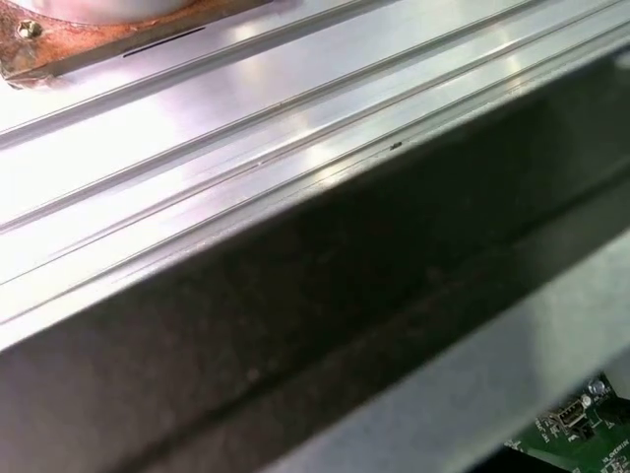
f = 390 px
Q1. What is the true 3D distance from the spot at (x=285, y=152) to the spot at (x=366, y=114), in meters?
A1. 0.050 metres

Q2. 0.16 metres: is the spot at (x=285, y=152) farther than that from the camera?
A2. yes

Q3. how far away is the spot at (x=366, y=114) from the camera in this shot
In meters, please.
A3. 0.212 metres

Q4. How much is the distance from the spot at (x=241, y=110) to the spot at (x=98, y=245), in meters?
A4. 0.096 metres

